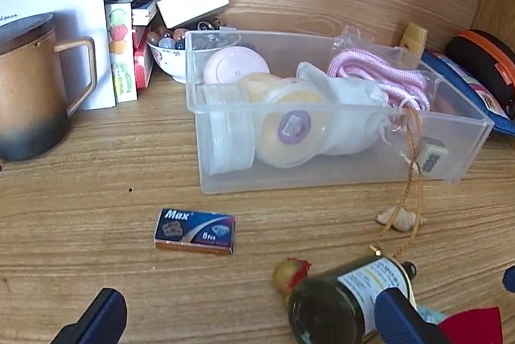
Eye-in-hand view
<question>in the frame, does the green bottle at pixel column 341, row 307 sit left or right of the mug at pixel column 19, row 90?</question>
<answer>Right</answer>
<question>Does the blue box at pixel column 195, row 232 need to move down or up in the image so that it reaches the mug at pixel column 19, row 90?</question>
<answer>Up</answer>
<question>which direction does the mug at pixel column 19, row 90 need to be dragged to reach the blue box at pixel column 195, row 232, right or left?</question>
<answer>Right</answer>
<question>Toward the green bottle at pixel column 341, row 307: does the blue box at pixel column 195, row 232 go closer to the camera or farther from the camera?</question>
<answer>Closer</answer>
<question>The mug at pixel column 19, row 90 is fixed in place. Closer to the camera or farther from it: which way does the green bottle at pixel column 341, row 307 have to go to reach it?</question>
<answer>Farther</answer>
